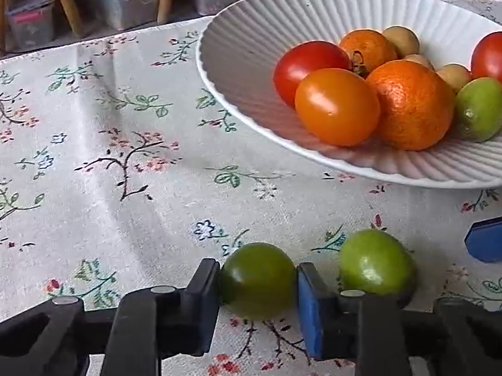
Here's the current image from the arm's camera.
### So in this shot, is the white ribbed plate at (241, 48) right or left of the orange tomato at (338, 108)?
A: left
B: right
A

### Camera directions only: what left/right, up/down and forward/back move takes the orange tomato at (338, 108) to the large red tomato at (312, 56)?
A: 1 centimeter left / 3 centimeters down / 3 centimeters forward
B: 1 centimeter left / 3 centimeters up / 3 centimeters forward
B

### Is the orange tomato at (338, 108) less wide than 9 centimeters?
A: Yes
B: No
A

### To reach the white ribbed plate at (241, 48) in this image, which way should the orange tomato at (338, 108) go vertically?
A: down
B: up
B

